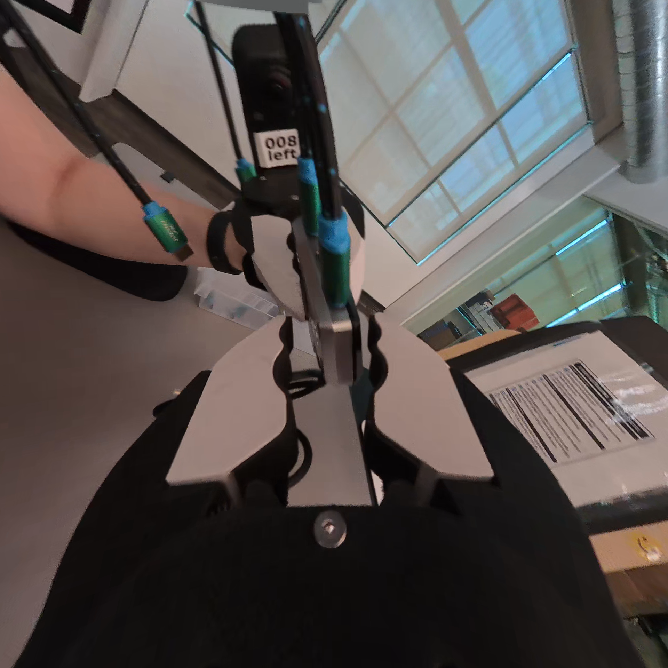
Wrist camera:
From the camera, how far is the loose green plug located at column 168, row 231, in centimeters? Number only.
20.2
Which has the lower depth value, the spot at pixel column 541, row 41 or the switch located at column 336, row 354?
switch located at column 336, row 354
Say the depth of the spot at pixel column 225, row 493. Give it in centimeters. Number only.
6.3
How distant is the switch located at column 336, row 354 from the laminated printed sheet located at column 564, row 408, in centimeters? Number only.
44.7
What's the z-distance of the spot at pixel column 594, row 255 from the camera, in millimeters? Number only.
3917
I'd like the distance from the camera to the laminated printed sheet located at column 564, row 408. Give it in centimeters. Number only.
40.4
